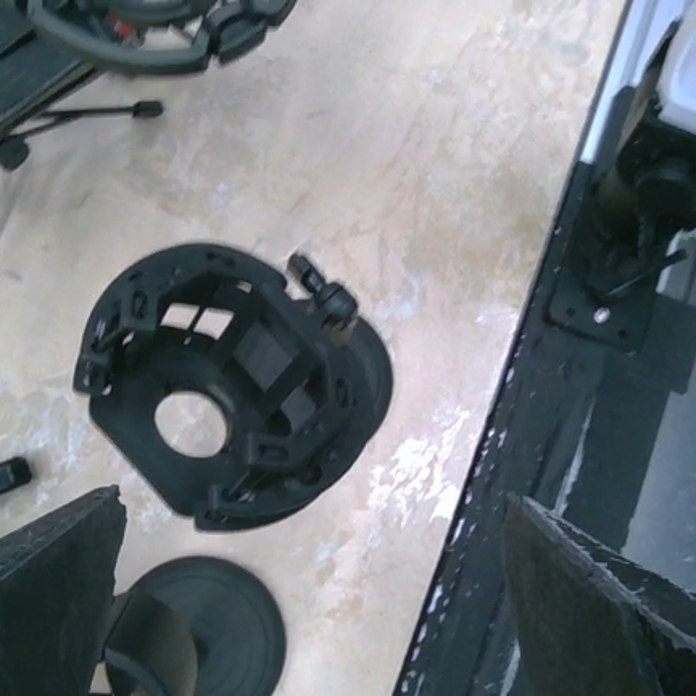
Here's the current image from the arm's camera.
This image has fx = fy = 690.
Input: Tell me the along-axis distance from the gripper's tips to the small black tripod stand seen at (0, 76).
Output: roughly 9.5 in
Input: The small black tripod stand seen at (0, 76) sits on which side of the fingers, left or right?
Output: left
